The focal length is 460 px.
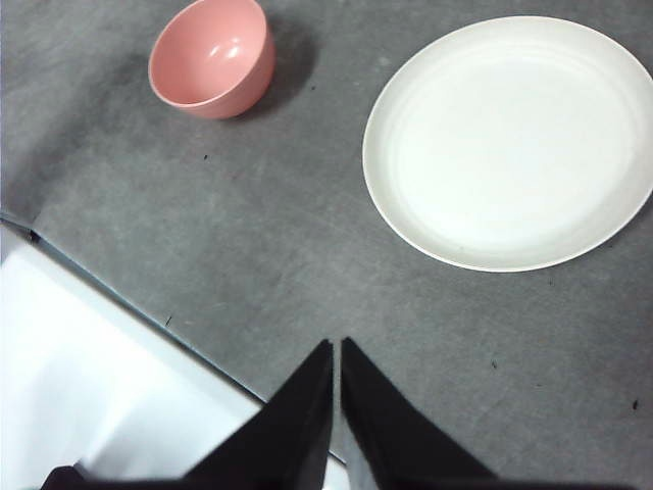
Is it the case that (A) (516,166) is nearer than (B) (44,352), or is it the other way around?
(A) (516,166)

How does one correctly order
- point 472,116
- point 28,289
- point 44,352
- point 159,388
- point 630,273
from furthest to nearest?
point 28,289
point 44,352
point 159,388
point 472,116
point 630,273

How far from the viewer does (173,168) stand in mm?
469

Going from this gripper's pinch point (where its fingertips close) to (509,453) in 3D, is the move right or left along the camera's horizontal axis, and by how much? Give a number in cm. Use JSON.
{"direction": "right", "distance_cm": 11.0}

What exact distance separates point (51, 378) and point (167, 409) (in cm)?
13.9

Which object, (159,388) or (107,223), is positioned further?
(107,223)

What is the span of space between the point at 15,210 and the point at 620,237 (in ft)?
1.968

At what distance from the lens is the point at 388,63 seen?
0.419 metres

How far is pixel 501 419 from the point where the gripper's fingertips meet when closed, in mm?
224

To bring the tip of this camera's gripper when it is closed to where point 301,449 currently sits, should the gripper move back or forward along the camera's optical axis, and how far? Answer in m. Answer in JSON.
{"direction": "back", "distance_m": 0.048}

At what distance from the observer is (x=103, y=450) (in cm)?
39.1

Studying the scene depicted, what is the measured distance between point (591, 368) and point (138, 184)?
17.08 inches

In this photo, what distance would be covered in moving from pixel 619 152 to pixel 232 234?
0.313 metres

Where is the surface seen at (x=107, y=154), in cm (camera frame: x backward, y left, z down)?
(-50.8, 24.9, -9.8)

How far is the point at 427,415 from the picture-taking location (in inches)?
12.43

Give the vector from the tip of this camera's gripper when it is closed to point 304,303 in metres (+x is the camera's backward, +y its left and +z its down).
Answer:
(-0.250, 0.025, 0.019)

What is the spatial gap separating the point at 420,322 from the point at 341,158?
15.9cm

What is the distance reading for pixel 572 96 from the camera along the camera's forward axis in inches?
13.62

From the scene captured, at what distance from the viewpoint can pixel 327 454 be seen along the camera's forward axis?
10.8cm

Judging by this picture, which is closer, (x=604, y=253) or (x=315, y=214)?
(x=604, y=253)

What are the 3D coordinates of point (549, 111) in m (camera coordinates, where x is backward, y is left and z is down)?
(-0.349, -0.162, -0.100)

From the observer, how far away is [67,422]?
413mm

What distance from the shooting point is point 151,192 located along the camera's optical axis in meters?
0.469

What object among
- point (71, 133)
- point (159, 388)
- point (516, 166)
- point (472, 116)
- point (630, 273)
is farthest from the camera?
point (71, 133)

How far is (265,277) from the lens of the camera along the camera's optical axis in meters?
0.393

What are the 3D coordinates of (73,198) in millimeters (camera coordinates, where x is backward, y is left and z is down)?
(-503, 284, -49)

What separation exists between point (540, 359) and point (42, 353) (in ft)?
1.456
